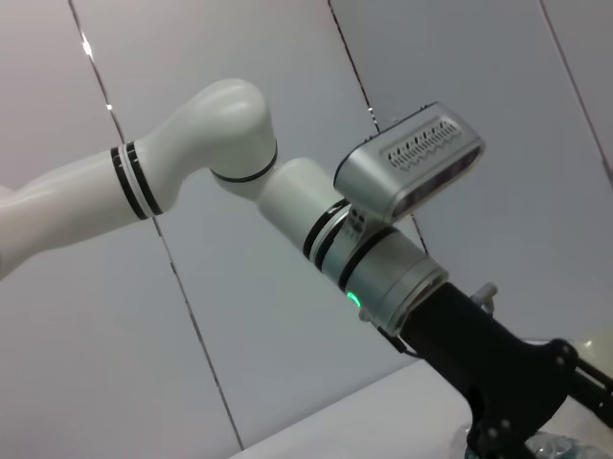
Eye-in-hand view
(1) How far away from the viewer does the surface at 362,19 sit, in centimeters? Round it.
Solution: Looks like 92 cm.
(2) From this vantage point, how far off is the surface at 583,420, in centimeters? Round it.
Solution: Approximately 52 cm.
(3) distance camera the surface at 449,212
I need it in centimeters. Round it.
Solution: Close to 89 cm.
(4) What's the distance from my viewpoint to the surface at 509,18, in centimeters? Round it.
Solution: About 66 cm.
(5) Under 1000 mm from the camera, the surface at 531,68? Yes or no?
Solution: yes
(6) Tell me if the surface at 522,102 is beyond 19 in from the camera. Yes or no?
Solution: yes
